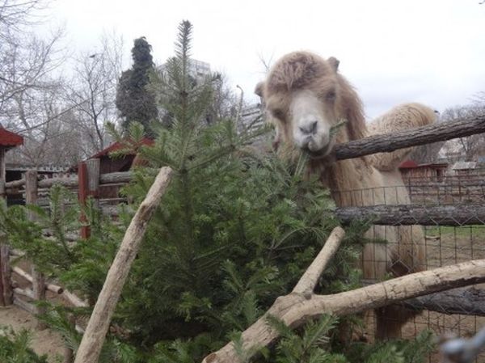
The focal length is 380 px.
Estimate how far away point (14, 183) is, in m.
7.430
